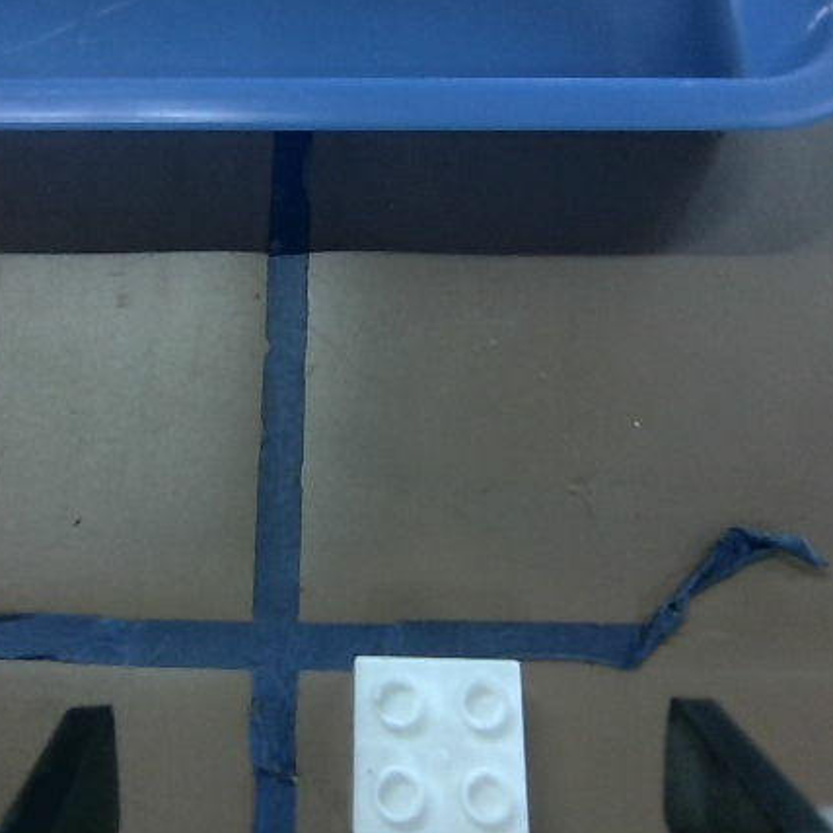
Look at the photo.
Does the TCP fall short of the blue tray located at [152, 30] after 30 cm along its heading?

No

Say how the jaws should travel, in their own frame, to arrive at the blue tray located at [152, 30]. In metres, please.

Left: 0.059 m, then up: 0.153 m, then forward: 0.108 m

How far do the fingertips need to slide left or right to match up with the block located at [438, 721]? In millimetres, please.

Right: 10 mm

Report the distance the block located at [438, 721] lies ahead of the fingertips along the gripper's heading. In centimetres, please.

1.0 cm

